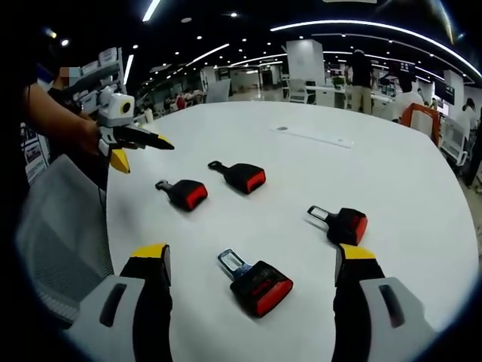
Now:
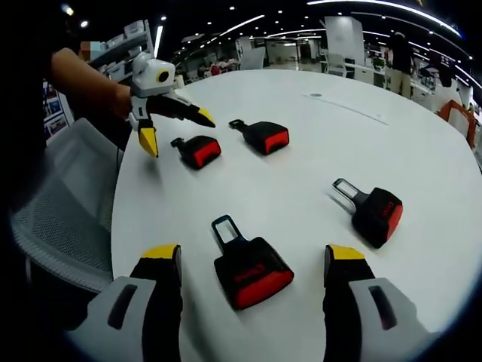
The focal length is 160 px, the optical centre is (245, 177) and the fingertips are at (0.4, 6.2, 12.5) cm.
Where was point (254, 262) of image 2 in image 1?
[261, 279]
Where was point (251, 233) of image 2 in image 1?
[251, 260]
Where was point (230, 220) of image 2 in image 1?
[232, 253]
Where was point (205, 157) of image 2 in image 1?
[195, 200]
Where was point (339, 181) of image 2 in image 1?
[312, 208]
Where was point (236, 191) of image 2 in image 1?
[229, 228]
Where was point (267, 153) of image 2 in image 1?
[249, 192]
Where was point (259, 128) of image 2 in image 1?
[239, 170]
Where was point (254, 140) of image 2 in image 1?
[235, 181]
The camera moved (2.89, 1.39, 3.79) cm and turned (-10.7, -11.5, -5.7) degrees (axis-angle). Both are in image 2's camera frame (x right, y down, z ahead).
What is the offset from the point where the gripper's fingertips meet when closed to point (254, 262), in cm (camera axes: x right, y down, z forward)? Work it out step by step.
Same point in image 1: (261, 279)
Lens distortion: significant, but it mostly cancels in the depth
Without the rotation = (261, 279) rotated by (10.7, 11.5, 5.7) degrees = (283, 246)
Parallax in x = 283 - 254 = 29 px
Pixels from centre = 283 - 245 = 38 px
Depth = (focal length * move right - pixels from centre * move ahead) / parallax = (160 * 2.89 - 38 * 3.79) / 29 = (462.4 - 144.02) / 29 = 318.38 / 29 = 11.0 cm
Right of the camera ≈ 0.7 cm
Down from the camera ≈ 6.5 cm
From the fingertips = (right, down, depth) - fingertips = (0.7, 6.5, 11.0) - (0.4, 6.2, 12.5) = (0.3, 0.3, -1.5) cm
Between the fingers? yes
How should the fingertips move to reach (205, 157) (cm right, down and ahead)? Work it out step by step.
Same point in image 1: (195, 200)
Lens distortion: small
Without the rotation = (195, 200) rotated by (10.7, 11.5, 5.7) degrees = (228, 166)
Parallax in x = 228 - 205 = 23 px
Pixels from centre = 228 - 245 = -17 px
Depth = (focal length * move right - pixels from centre * move ahead) / parallax = (160 * 2.89 - (-17) * 3.79) / 23 = (462.4 - (-64.43)) / 23 = 526.83 / 23 = 22.9 cm
Right of the camera ≈ -5.9 cm
Down from the camera ≈ -3.0 cm
From the fingertips = (right, down, depth) - fingertips = (-5.9, -3.0, 22.9) - (0.4, 6.2, 12.5) = (-6.3, -9.2, 10.4) cm
Between the fingers? no
